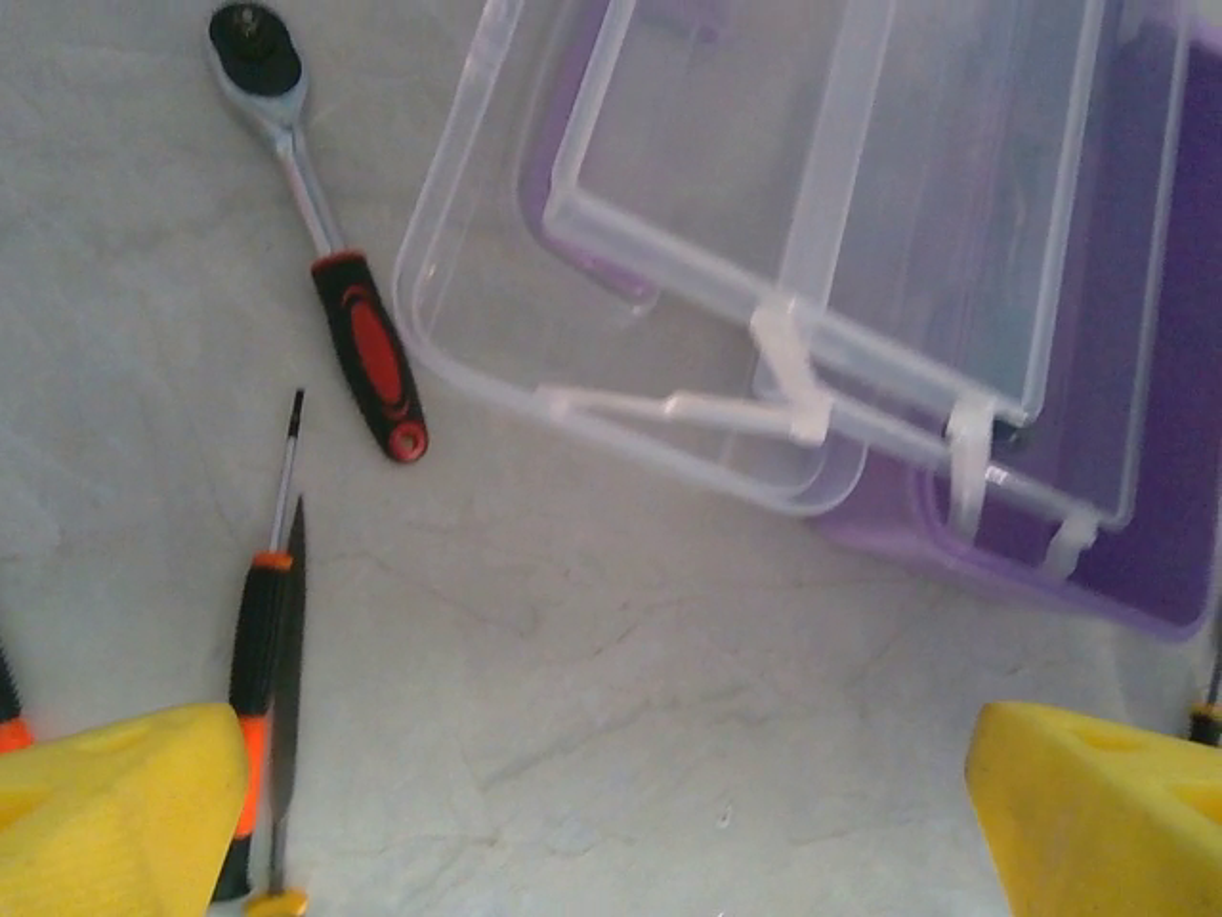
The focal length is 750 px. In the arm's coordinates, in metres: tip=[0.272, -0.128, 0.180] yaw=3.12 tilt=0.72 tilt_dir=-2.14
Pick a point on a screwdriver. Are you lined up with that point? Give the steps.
Screwdriver: pixel (256, 640)
Spot straight below the gripper: (391, 641)
Error right in the image ≈ -0.040 m
Error up in the image ≈ 0.002 m
Image right, in the arm's axes = (cos(yaw), sin(yaw)) = (cos(3.12), sin(3.12)) = (-1.000, 0.022)
Image up, in the arm's axes = (-sin(yaw), cos(yaw)) = (-0.022, -1.000)
Move = error right × image right + error up × image up = -0.040 × (-1.000, 0.022) + 0.002 × (-0.022, -1.000) = (0.040, -0.003) m
Goal = tip + move = (0.272, -0.128) + (0.040, -0.003) = (0.312, -0.131) m
Length of the move = √(0.040² + (-0.003)²) = 0.040 m
Lined up (within 0.02 m)? 0.040 ≥ 0.02, so no
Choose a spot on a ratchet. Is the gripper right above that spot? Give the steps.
Ratchet: pixel (252, 56)
Spot straight below the gripper: (391, 641)
Error right in the image ≈ -0.051 m
Error up in the image ≈ 0.177 m
Image right, in the arm's axes = (cos(yaw), sin(yaw)) = (cos(3.12), sin(3.12)) = (-1.000, 0.022)
Image up, in the arm's axes = (-sin(yaw), cos(yaw)) = (-0.022, -1.000)
Move = error right × image right + error up × image up = -0.051 × (-1.000, 0.022) + 0.177 × (-0.022, -1.000) = (0.047, -0.178) m
Goal = tip + move = (0.272, -0.128) + (0.047, -0.178) = (0.319, -0.306) m
Length of the move = √(0.047² + (-0.178)²) = 0.184 m
Lined up (within 0.02 m)? 0.184 ≥ 0.02, so no
